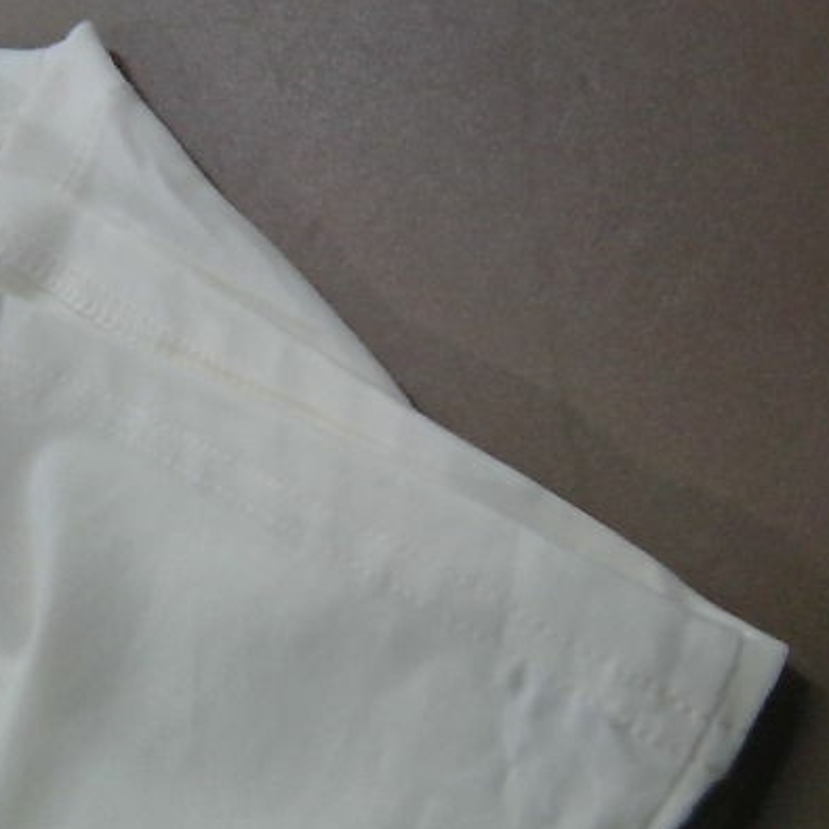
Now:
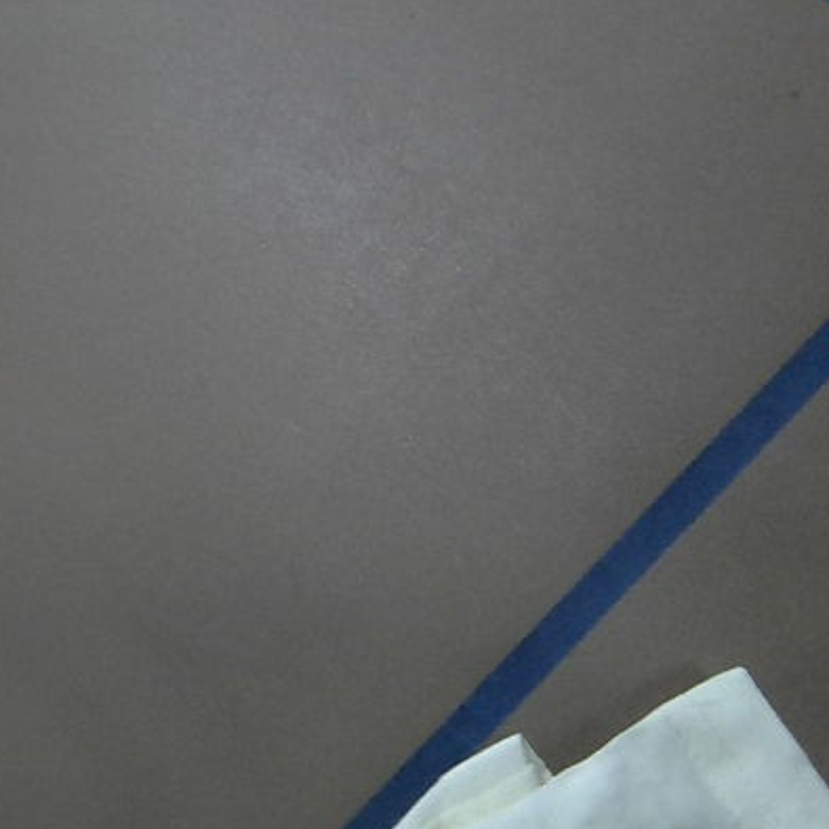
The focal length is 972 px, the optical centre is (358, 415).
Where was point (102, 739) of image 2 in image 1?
out of view
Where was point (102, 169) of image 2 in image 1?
out of view
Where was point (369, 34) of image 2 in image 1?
out of view
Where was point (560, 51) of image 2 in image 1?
out of view
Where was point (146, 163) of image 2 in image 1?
out of view
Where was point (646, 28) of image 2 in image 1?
out of view
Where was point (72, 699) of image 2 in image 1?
out of view
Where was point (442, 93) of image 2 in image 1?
out of view
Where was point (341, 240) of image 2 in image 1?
out of view
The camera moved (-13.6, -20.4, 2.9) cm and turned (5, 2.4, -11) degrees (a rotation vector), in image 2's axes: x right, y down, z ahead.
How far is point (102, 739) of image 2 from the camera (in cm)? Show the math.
In image 1: out of view, so can't triangulate
Estimated depth ≈ 26.2 cm
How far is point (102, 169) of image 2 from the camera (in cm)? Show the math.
In image 1: out of view, so can't triangulate
Estimated depth ≈ 32.6 cm
